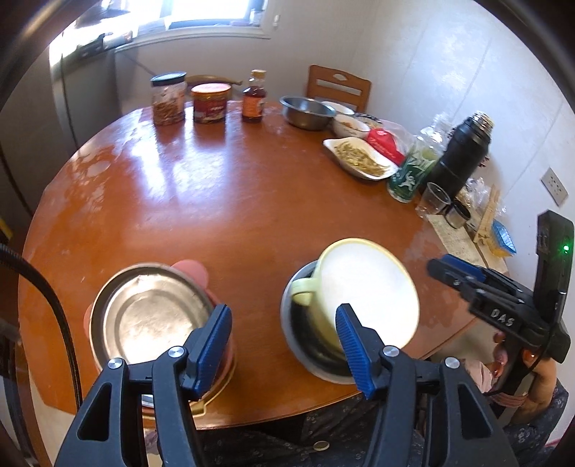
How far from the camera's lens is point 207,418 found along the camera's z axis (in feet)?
0.55

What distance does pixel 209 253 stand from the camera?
279mm

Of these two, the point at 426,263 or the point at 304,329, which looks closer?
the point at 304,329

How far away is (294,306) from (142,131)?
57.8 centimetres

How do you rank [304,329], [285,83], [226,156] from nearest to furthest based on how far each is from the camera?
[304,329], [226,156], [285,83]

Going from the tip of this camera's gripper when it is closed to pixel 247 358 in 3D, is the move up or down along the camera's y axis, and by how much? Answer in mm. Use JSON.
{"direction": "down", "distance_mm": 82}

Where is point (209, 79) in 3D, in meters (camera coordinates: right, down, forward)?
(-0.427, -0.966, 0.906)

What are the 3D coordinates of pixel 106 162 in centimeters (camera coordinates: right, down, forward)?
(-39.6, -19.5, 34.0)

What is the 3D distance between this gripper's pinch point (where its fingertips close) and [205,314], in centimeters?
10.3

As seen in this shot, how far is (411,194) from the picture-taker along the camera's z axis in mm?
423

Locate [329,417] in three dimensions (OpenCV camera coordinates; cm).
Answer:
(7.6, 28.3, 29.0)

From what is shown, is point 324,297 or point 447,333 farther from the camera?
point 447,333

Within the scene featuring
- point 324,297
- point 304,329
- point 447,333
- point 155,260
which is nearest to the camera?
point 324,297

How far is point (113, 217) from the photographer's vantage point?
0.896ft

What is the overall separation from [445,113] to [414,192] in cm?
19.7

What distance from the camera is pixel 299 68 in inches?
40.71

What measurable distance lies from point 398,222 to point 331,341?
1.080 ft

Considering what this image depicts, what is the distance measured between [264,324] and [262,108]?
531 millimetres

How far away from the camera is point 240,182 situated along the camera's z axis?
37.0cm

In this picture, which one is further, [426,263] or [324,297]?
[426,263]

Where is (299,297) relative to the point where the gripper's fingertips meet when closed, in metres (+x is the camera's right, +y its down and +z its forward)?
(0.012, 0.004, 0.049)

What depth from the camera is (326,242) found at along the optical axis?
0.33m

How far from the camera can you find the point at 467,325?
29.5cm

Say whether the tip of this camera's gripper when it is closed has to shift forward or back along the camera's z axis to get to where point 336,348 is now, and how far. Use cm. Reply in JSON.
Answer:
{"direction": "forward", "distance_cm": 4.5}

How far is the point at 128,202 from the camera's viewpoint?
295 millimetres

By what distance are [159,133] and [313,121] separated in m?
0.41

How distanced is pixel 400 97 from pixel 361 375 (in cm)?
132.2
